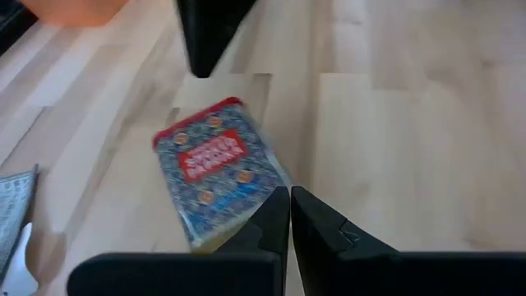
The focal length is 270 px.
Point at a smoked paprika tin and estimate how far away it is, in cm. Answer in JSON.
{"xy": [223, 172], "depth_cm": 14.8}
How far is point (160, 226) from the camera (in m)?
0.185
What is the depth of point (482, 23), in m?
0.251
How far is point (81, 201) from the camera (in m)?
0.205
